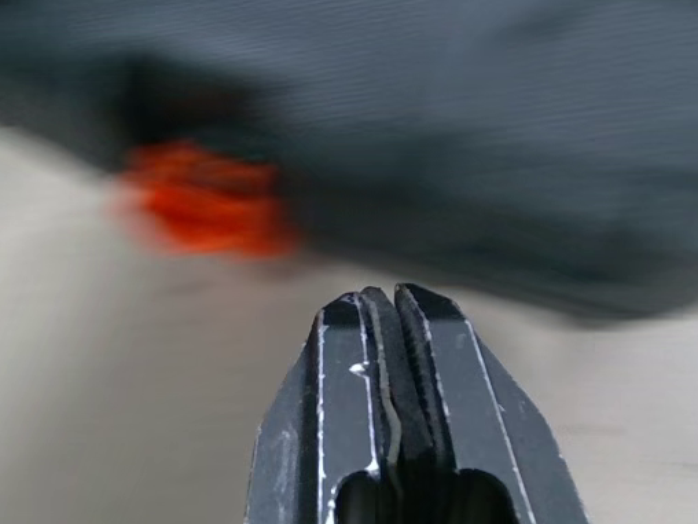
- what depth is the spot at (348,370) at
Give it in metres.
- 0.069 metres
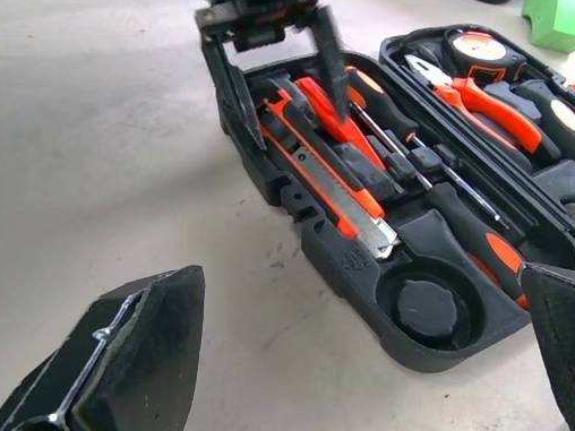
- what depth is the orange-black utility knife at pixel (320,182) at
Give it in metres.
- 0.278 metres
